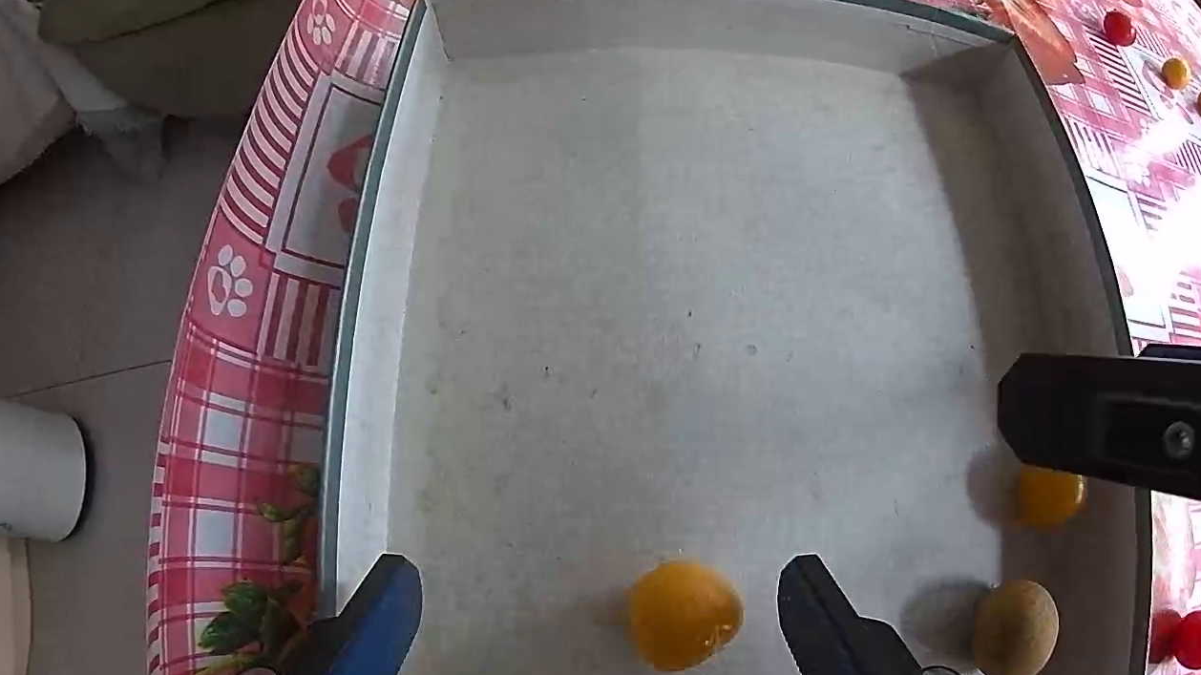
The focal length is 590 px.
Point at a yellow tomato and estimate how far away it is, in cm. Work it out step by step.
Pixel: (685, 610)
Edges: (634, 644), (728, 581)
Size in the image = sqrt((728 - 634)**2 + (644 - 581)**2) = 113 px
Physical size ~ 2.5 cm
Distance = focal length * physical size / size in the image = 590 * 2.5 / 113 = 13.1 cm
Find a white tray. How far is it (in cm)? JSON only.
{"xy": [706, 261], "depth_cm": 15.8}
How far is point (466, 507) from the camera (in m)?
0.147
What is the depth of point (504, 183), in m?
0.167
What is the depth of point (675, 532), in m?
0.143
